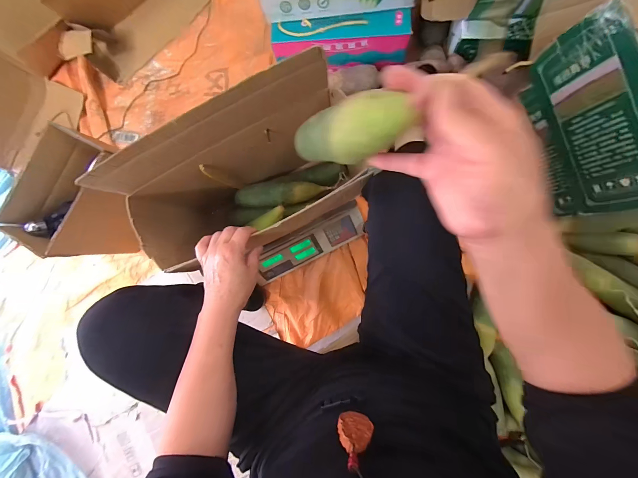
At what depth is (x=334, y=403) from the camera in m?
0.33

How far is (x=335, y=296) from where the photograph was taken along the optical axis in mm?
731

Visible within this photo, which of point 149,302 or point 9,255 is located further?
point 9,255

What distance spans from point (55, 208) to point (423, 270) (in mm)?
867

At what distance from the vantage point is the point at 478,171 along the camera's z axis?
0.587 feet

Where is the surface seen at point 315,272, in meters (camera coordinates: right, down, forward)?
(-0.009, 0.094, 0.761)

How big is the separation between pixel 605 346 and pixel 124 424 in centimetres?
111.8

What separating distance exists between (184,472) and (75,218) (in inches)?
22.67

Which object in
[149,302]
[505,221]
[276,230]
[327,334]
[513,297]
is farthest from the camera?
[327,334]

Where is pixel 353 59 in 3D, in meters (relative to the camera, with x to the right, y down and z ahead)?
(0.087, -0.456, 0.686)

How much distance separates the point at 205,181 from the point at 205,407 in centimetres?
35.7

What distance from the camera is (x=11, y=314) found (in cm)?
91.2

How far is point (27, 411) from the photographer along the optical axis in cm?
85.5

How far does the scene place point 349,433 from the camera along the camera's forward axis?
0.850 feet

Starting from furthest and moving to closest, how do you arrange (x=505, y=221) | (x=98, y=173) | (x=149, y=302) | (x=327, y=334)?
(x=327, y=334), (x=149, y=302), (x=98, y=173), (x=505, y=221)

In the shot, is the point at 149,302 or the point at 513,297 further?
the point at 149,302

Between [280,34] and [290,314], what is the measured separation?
0.72m

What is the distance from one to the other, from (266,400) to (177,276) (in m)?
0.61

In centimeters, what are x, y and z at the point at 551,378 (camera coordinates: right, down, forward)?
(20.4, 12.2, 23.7)

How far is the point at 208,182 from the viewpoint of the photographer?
50.2 centimetres

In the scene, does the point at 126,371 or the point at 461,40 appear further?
the point at 461,40

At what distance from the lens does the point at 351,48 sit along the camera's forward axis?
2.183ft

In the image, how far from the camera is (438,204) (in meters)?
0.22
